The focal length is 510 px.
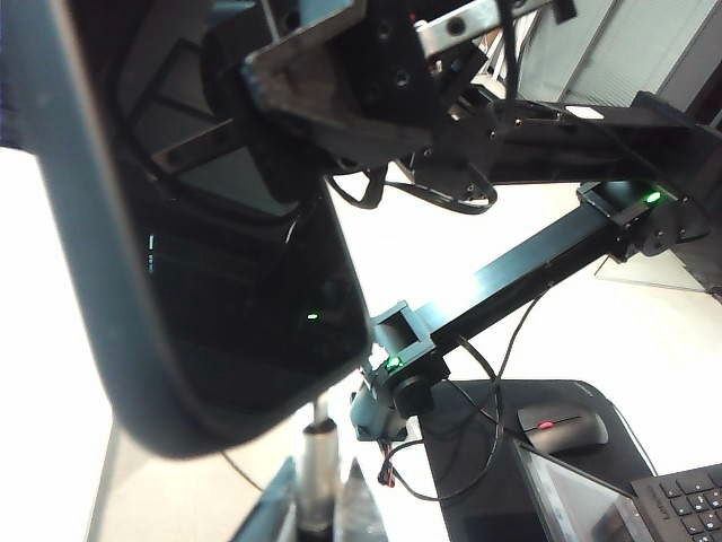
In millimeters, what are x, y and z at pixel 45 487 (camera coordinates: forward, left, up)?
(401, 255, -168)

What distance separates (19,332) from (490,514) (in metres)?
0.495

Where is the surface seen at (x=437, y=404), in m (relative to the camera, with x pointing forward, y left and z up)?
(0.606, -0.079, -0.157)

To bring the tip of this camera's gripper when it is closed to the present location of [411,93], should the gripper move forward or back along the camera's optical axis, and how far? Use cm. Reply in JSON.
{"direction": "forward", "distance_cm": 6.6}

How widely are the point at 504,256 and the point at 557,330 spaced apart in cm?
184.6

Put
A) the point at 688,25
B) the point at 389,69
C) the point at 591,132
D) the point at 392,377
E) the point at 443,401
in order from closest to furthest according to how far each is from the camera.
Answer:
the point at 389,69
the point at 591,132
the point at 392,377
the point at 443,401
the point at 688,25

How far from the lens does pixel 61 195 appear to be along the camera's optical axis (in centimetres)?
6.4

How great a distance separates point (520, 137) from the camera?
34.8cm

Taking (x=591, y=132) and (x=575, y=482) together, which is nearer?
(x=591, y=132)

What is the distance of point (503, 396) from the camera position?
65.3 centimetres

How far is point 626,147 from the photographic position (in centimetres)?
41.9

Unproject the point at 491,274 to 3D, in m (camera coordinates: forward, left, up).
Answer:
(0.488, -0.115, -0.002)

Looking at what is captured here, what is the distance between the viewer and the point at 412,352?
45.6cm

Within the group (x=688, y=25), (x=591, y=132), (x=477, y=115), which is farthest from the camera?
(x=688, y=25)

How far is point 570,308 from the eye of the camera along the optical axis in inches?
93.19

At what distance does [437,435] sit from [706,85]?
3.556m

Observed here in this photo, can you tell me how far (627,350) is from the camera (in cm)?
224.3

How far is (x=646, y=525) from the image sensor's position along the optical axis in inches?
21.96

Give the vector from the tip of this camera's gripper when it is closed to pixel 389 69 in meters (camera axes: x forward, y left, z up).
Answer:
(0.064, -0.015, 0.101)

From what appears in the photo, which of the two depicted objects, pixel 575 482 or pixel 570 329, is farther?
pixel 570 329

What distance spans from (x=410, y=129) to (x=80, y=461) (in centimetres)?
41.7

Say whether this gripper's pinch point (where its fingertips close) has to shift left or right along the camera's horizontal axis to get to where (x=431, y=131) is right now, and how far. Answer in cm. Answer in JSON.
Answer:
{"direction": "right", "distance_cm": 2.9}

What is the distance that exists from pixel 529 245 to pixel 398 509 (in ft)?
0.925

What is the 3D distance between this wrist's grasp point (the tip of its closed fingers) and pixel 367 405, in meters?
0.437

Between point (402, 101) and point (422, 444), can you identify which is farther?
point (422, 444)

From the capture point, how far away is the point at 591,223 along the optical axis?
0.487 metres

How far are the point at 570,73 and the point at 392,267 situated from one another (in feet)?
8.727
